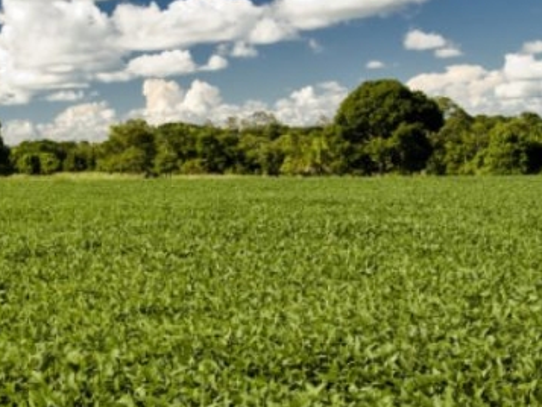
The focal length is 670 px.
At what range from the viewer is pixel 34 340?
788 cm

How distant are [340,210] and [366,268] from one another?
18812mm

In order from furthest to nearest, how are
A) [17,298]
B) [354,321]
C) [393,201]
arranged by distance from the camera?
[393,201] > [17,298] > [354,321]

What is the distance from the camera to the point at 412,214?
31.4 metres

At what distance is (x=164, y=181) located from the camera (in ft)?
239

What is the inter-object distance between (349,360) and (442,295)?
14.9ft

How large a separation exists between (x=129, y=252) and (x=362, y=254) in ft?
19.6

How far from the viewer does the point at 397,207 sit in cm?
3616

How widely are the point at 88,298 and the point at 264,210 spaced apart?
2319 cm

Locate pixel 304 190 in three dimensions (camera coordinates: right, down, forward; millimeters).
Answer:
(2140, -854, 53777)

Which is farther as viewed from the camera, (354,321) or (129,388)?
(354,321)

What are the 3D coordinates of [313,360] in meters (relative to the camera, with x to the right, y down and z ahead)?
(0.41, 1.72, 7.40)

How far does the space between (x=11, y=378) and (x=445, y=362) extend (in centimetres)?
433

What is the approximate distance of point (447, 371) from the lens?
22.7 ft

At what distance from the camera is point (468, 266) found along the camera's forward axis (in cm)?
1596

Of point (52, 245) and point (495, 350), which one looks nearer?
point (495, 350)

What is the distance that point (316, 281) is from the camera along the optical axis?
13588 mm

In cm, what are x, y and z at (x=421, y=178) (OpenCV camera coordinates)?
(1483, -235, 7554)

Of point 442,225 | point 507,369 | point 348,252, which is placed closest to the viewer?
point 507,369

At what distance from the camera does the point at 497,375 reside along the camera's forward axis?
22.9 feet

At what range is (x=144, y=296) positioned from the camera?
10645 millimetres

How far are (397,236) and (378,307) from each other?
13334 millimetres

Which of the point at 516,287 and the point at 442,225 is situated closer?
the point at 516,287
